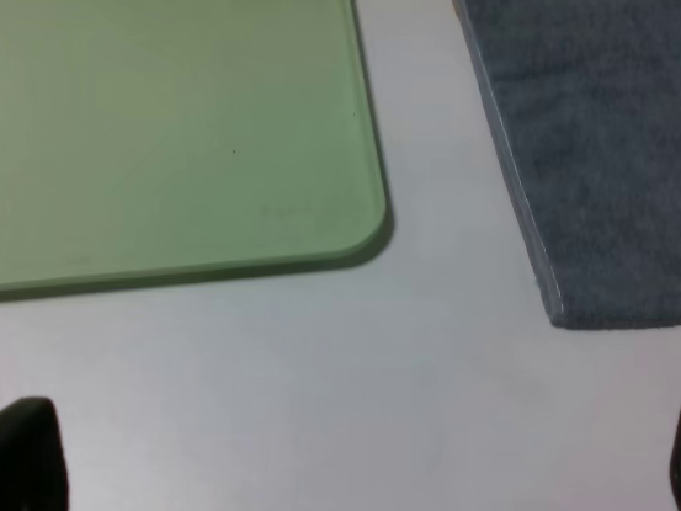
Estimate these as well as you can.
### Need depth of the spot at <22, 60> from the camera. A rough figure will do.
roughly 0.49 m

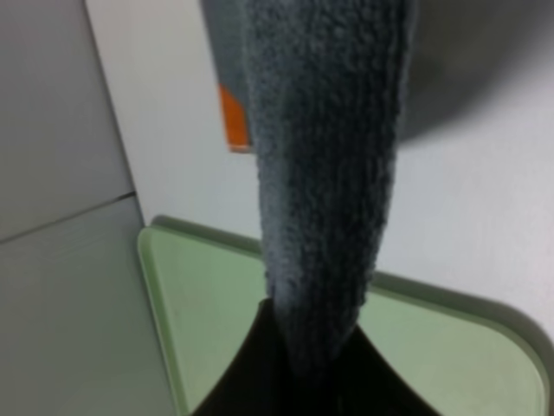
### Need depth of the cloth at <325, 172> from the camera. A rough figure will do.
roughly 0.09 m

